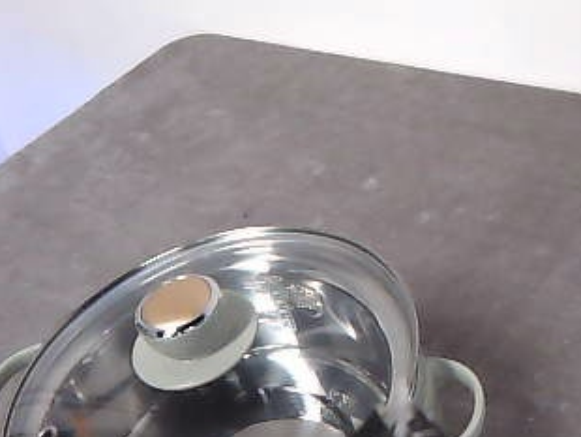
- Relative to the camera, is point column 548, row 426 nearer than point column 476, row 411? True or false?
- False.
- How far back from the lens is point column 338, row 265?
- 20.6 inches.
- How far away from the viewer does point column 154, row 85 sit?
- 41.9 inches.
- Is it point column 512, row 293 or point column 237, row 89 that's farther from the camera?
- Point column 237, row 89.
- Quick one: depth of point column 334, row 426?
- 22.7 inches.
